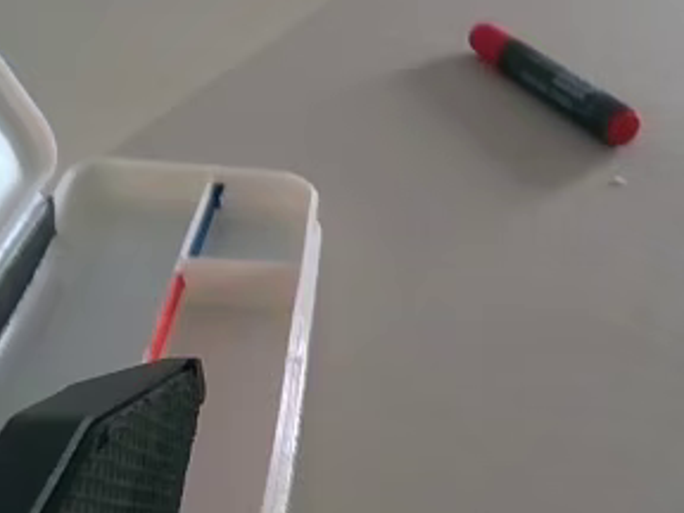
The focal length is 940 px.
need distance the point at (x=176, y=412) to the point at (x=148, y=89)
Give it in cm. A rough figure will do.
35 centimeters
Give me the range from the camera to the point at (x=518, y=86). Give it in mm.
465 millimeters
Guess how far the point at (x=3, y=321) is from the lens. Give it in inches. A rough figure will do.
10 inches
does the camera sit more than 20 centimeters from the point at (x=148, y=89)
yes
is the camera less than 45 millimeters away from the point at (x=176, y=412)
no
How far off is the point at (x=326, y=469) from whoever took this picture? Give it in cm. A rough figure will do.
23 centimeters
